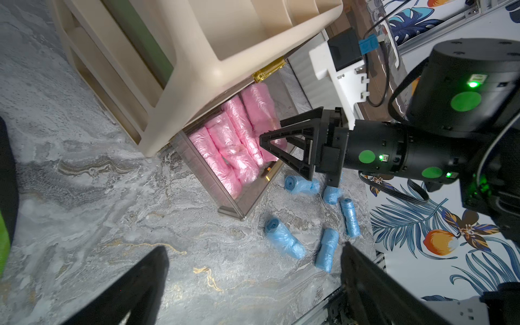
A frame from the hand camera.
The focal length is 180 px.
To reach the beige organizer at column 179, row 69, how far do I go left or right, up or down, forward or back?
3.7 centimetres to the left, 8.2 centimetres up, 3.4 centimetres forward
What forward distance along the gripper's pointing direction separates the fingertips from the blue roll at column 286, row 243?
20.3 centimetres
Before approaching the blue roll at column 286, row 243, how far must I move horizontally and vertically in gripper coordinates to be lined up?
6.5 centimetres to the right, 24.7 centimetres down
